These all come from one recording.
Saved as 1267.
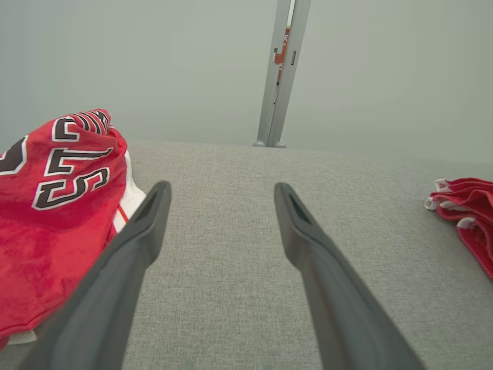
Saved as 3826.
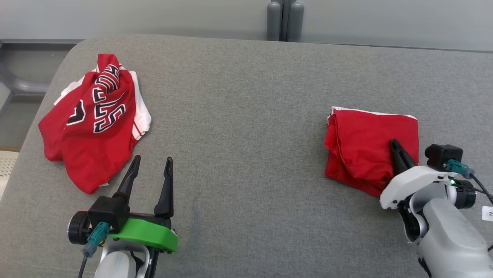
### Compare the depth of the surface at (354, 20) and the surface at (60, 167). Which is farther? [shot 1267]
Looks like the surface at (354, 20).

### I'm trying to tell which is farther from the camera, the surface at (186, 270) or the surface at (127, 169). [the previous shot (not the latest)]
That would be the surface at (127, 169).

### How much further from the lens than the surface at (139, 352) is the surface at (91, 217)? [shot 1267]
5.6 centimetres farther.

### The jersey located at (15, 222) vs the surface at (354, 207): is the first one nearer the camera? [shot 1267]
yes

